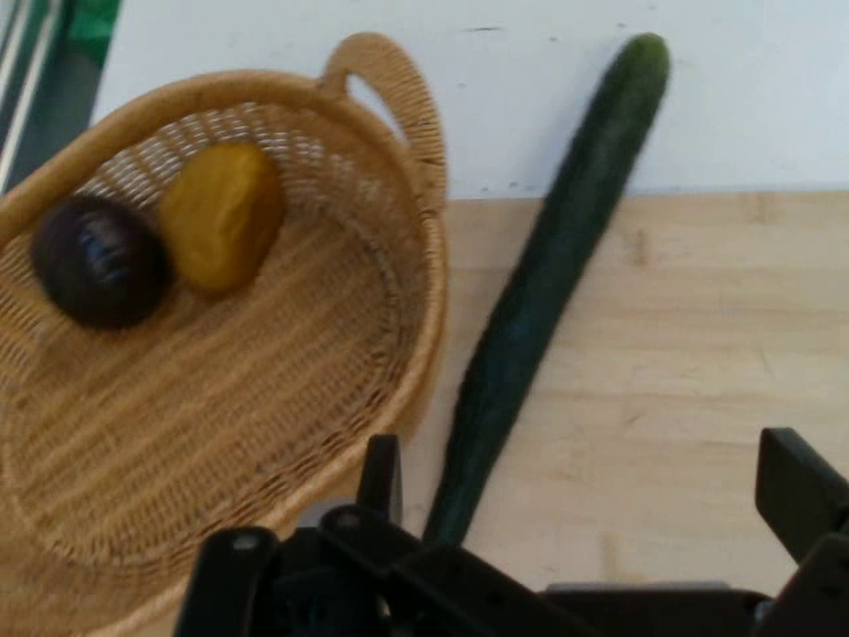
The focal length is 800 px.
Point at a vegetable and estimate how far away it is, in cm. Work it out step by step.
Location: (585, 193)
Endpoints: (512, 274), (567, 299)
Span in the image = sqrt((567 - 512)**2 + (299 - 274)**2) = 60 px
True span ~ 3.3 cm
Distance from the camera = focal length * true span / span in the image = 800 * 3.3 / 60 = 44.0 cm
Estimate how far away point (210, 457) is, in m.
0.466
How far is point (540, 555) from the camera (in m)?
0.419
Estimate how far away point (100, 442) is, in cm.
48.6
